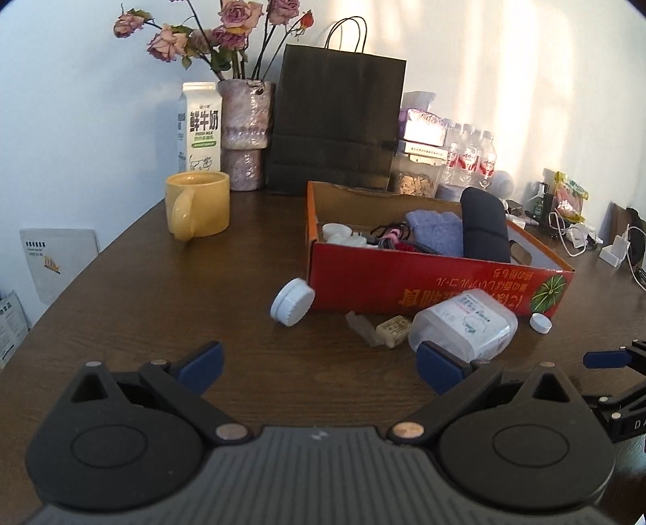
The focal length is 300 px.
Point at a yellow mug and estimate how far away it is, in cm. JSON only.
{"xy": [197, 204], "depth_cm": 36.8}
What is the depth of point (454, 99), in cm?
63.8
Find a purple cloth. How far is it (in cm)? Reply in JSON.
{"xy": [435, 230], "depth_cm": 36.2}
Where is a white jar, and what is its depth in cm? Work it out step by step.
Location: (291, 301)
Opposite edges: (277, 321), (307, 283)
Apparent size = √((307 − 277)² + (321 − 283)²) = 48 px
True size ≈ 4.0 cm
Distance = focal length × true size / apparent size = 300 × 4.0 / 48 = 25.0 cm
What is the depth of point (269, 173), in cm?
60.4
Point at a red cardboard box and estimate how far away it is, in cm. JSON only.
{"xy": [435, 278], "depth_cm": 26.5}
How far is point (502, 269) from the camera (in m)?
0.263
